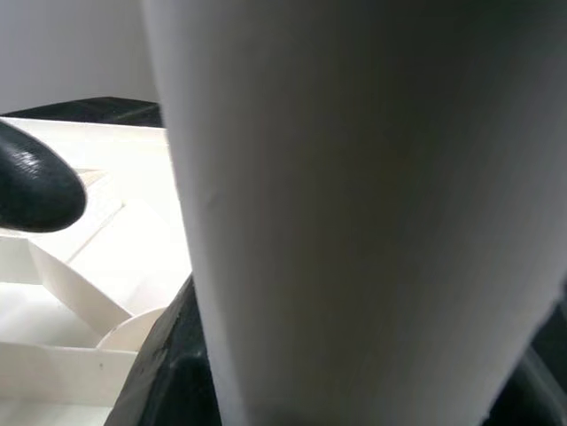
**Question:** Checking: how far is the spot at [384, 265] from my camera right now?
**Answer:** Roughly 49 millimetres.

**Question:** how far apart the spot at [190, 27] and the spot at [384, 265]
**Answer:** Around 39 millimetres.

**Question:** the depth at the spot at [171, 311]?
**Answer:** Looks like 65 millimetres.

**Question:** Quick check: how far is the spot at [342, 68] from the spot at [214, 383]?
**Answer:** ~55 millimetres

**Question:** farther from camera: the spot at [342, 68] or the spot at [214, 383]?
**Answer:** Looks like the spot at [214, 383].

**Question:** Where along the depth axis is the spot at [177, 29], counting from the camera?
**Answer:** That's 42 millimetres.

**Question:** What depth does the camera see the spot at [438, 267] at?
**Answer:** Maybe 49 millimetres.

